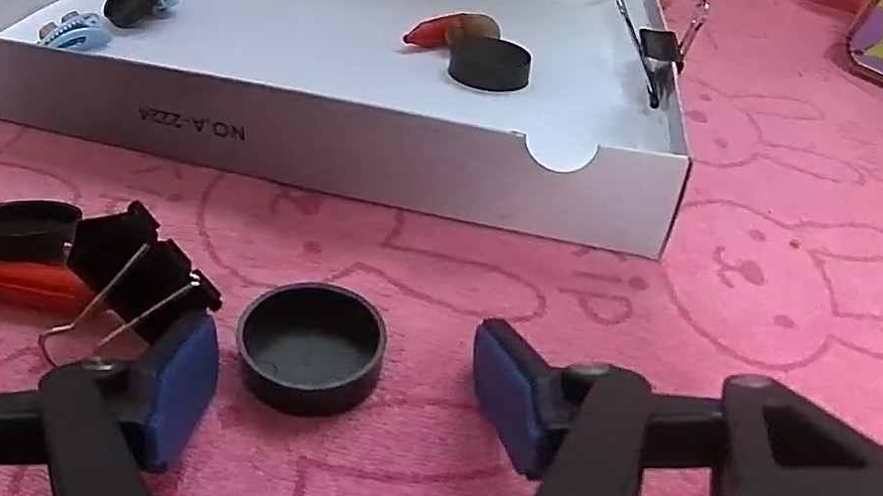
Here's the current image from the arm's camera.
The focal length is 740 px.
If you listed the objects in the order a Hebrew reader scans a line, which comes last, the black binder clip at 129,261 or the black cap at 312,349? The black binder clip.
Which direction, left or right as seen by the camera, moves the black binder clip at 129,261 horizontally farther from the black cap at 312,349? Left.
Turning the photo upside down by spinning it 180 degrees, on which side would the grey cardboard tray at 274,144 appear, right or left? Right.
